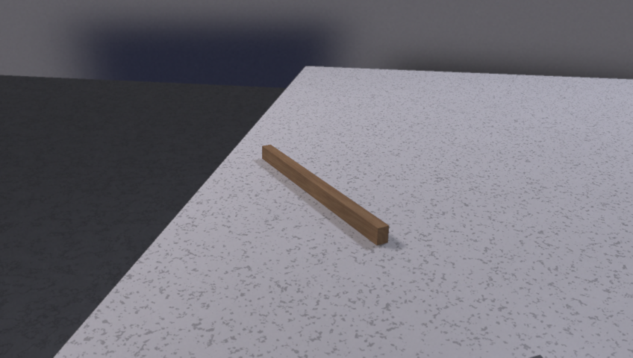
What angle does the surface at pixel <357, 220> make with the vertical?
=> 1°
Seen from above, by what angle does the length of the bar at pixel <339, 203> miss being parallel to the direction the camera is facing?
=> 29°
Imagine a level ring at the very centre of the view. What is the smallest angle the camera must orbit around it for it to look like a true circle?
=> 68°
